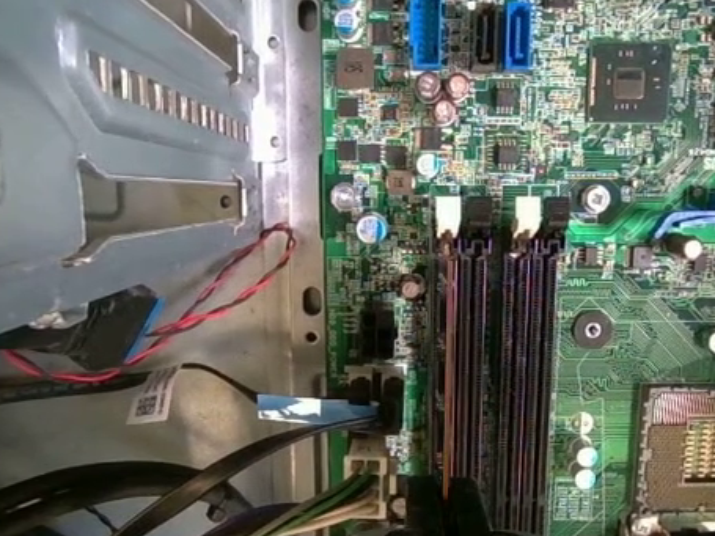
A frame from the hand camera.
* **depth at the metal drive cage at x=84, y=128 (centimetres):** 8
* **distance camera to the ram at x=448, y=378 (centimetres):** 18
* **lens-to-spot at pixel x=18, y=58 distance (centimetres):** 7
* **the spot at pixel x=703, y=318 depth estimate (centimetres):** 18
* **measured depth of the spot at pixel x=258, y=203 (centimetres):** 18
